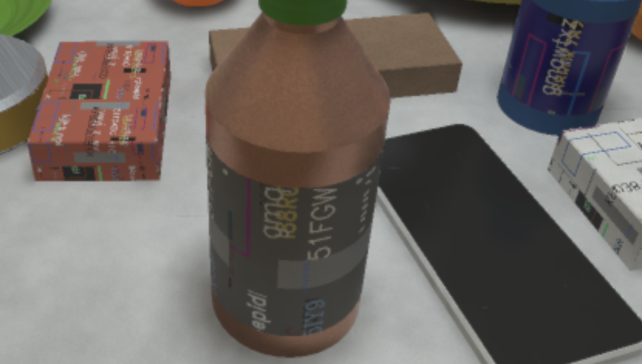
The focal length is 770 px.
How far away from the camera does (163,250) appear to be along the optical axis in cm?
37.6

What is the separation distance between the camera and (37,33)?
50.9 centimetres

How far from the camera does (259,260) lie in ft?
0.981

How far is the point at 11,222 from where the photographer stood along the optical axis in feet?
1.250

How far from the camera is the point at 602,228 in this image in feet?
1.321

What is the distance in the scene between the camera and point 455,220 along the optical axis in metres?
0.394

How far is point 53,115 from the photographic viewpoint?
0.401 metres

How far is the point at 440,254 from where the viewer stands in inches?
14.84

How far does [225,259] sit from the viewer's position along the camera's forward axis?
313mm
